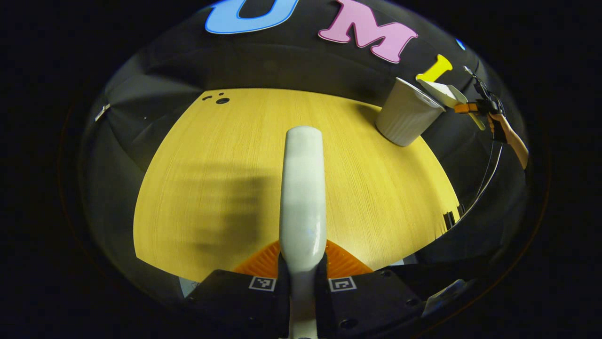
> Which is the far one, pixel x=331, y=151 or pixel x=186, y=209? Reply in plain English.
Pixel x=331, y=151, I'd say.
> what is distance of pixel x=227, y=273 to the camera
I need it in inches. Reply in plain English.
Approximately 2.5 inches.
> Say how far pixel x=331, y=151 is from pixel x=320, y=60. I need it in inches. Reply in plain English.
It's about 15.7 inches.
> Check which of pixel x=377, y=76 and pixel x=270, y=180 is farther from the camera. Reply in plain English.
Pixel x=377, y=76.
